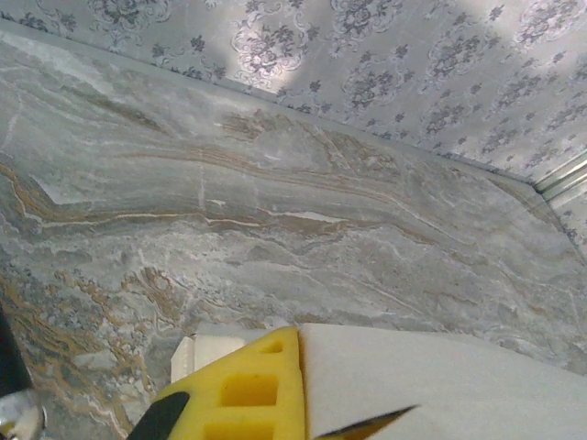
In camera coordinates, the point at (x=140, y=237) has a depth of 7.8 inches.
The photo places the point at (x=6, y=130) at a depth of 7.6 inches.
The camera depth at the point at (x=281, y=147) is 11.8 inches.
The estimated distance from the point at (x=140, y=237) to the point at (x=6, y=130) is 3.6 inches.
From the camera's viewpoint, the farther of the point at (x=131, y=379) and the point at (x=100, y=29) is the point at (x=100, y=29).
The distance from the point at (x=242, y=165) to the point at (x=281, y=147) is 1.9 inches.
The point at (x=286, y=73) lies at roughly 13.2 inches from the camera.
